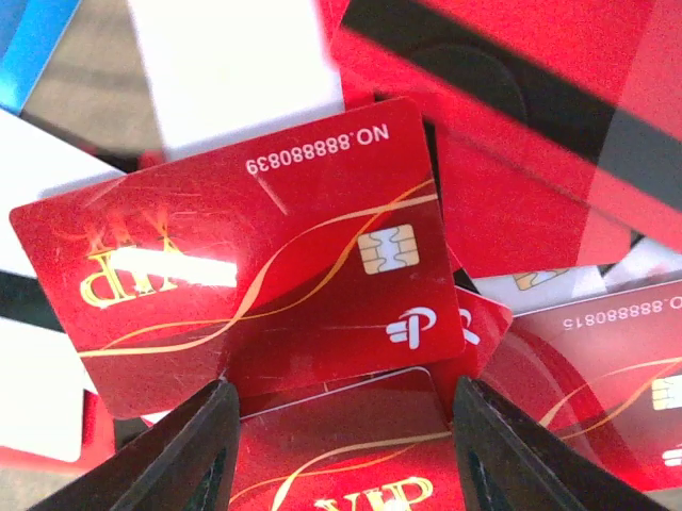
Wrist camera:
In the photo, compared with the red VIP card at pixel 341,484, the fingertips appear higher.
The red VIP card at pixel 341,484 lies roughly 2.2 cm from the fingertips.
